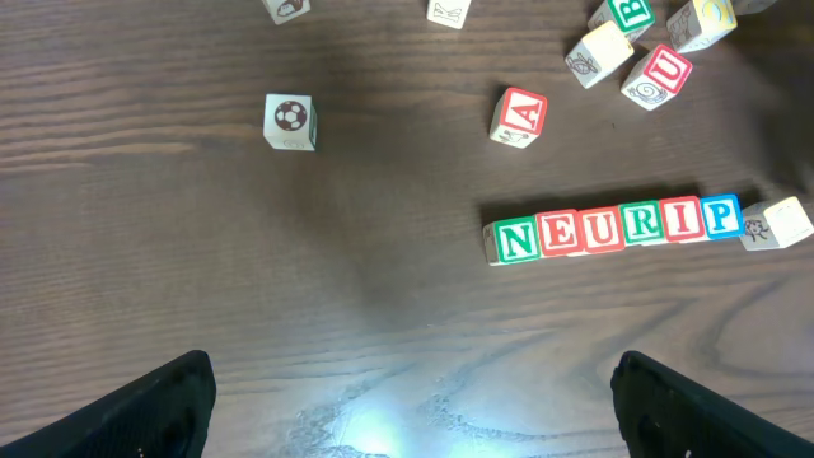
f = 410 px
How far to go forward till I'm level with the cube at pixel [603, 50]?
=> about 25.1 cm
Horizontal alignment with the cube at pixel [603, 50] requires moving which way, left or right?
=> right
